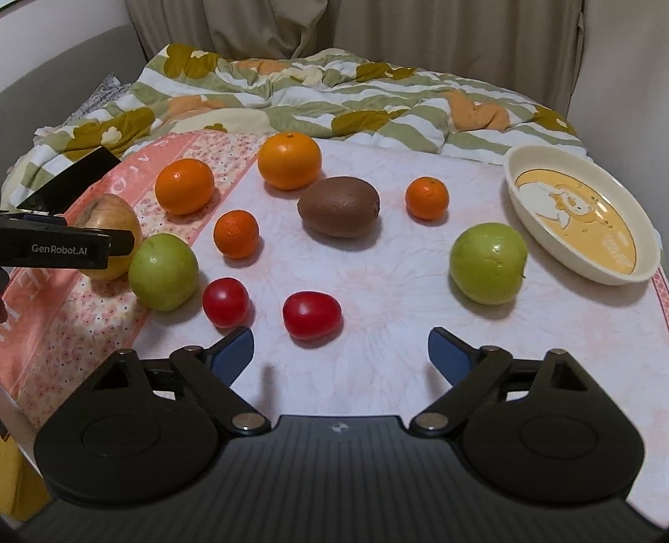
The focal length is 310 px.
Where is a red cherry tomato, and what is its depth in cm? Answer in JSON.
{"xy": [312, 315], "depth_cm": 17.9}
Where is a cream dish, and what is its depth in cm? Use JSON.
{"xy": [586, 217], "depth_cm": 25.6}
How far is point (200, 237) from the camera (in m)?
0.251
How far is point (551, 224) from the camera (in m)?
0.249
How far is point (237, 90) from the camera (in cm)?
86.9
